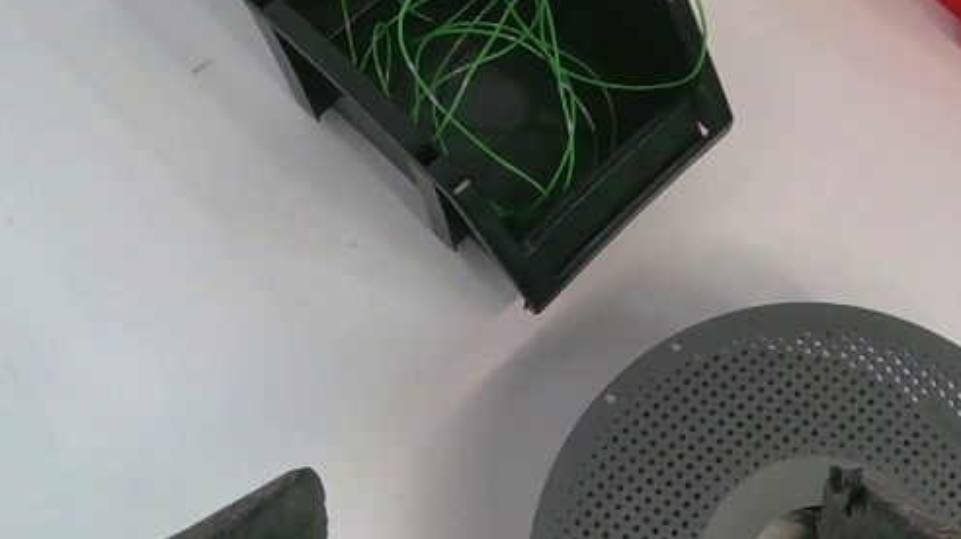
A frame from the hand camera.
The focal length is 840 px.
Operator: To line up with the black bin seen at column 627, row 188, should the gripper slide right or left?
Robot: Right
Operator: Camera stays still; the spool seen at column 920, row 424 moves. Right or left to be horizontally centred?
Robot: Left
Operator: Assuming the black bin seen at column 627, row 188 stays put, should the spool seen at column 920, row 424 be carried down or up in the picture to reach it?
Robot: Up
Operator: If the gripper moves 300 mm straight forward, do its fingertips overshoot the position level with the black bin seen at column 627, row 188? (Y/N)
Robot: Y
